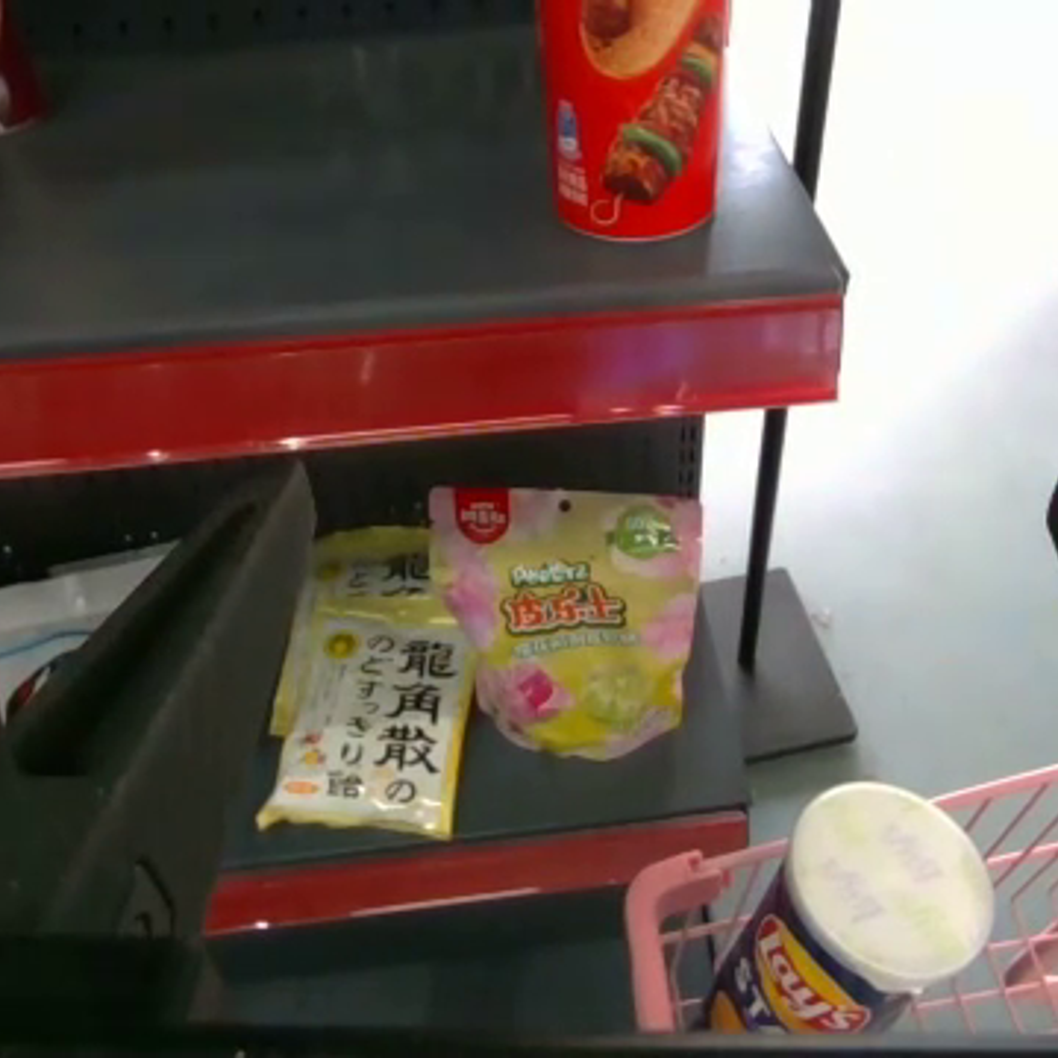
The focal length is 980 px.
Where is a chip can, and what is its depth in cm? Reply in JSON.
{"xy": [627, 48], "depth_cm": 31.7}
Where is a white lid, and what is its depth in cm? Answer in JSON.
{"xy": [889, 880], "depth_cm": 31.7}
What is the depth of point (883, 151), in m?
2.45
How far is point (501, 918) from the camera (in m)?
1.01
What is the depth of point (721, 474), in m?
1.65
